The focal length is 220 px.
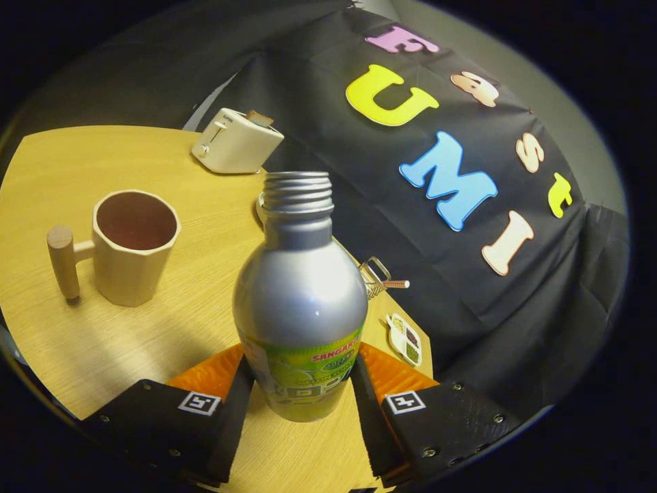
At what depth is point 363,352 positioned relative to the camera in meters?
0.120

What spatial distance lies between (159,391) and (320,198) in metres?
0.114

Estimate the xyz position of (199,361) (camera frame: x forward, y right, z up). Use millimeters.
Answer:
(162, -121, -126)

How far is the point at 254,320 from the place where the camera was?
0.255 feet

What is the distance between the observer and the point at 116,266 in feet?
0.357

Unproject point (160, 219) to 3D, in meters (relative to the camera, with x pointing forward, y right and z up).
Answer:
(0.165, -0.155, 0.031)

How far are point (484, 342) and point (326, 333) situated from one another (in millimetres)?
845

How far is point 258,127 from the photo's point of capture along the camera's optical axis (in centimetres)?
43.5

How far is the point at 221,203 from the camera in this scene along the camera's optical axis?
1.340 feet

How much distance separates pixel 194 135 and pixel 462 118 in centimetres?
97.0

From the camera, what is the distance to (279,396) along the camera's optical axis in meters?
0.098

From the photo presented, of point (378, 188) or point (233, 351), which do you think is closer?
point (233, 351)

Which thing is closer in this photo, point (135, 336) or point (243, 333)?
point (243, 333)

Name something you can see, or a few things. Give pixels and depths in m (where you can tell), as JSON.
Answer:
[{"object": "cream toaster", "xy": [236, 140], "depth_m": 0.413}, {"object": "faceted pale wooden cup", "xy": [132, 246]}, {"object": "uncapped silver metal bottle", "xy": [300, 301], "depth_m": 0.076}, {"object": "light wooden table", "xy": [67, 342]}]

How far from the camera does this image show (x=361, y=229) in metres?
0.758

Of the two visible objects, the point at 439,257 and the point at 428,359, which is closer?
the point at 428,359

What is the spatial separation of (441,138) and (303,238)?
814 millimetres

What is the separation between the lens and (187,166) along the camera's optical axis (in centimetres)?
41.9
